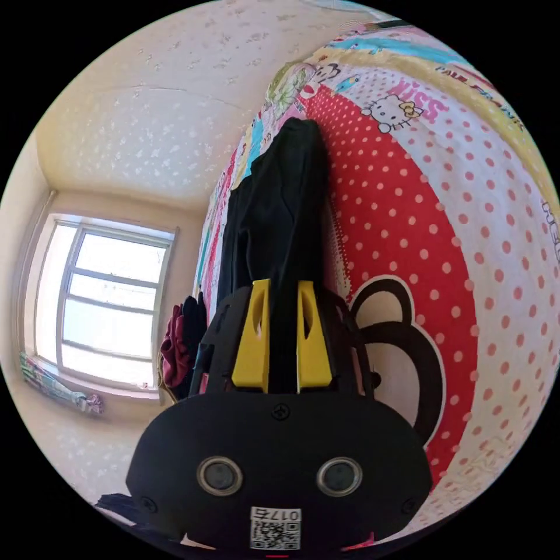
(1) How far are the point at (155, 192) and the point at (158, 179) from each other, in inches? Digits only.
Solution: 8.5
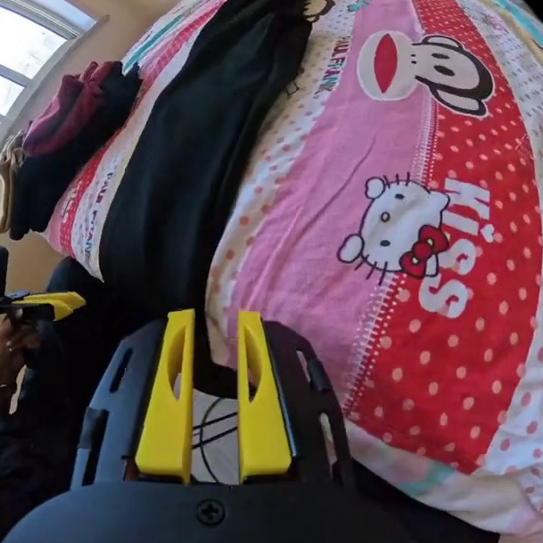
(2) How far are the point at (231, 311) and the point at (412, 228) from each other, in inches? Digits only.
Solution: 6.0
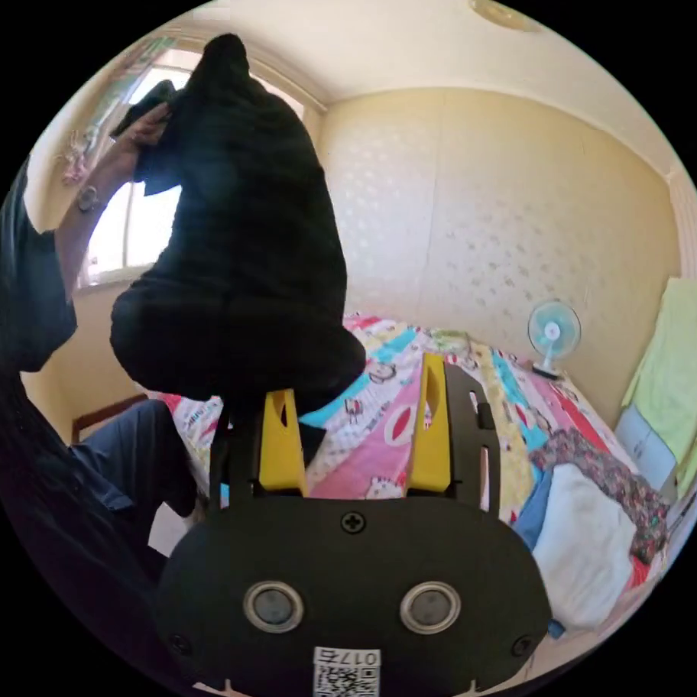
(3) How far are the point at (436, 292) and the point at (442, 174) from each other, in inches? Digits only.
Solution: 44.2
